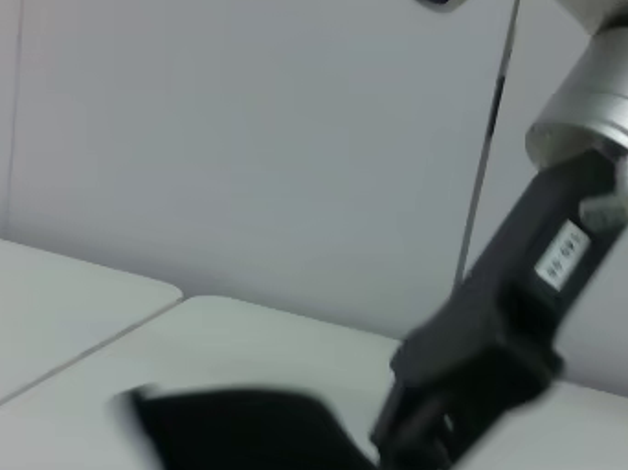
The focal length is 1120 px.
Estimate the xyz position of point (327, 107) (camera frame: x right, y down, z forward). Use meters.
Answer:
(0.010, -0.094, 0.840)

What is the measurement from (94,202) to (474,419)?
0.567 meters

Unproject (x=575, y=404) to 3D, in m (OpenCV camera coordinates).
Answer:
(0.175, 0.115, 0.766)

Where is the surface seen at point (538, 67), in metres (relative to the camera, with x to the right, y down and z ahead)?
(0.153, -0.114, 0.796)

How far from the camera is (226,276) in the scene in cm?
88.7

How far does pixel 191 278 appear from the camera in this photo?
89.4cm

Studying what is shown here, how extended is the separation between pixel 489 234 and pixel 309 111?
0.160 m

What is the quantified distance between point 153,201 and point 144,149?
1.63 inches

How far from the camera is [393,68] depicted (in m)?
0.822

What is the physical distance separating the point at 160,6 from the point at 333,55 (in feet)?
0.457

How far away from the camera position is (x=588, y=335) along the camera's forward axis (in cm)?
82.0

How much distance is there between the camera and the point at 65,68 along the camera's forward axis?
0.888 meters

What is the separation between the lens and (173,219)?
2.920 ft

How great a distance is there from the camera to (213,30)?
2.790 feet

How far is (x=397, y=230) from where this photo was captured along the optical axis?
844 millimetres

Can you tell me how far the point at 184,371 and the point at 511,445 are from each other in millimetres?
205

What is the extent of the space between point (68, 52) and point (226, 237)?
0.193 metres

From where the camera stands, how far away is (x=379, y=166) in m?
0.839
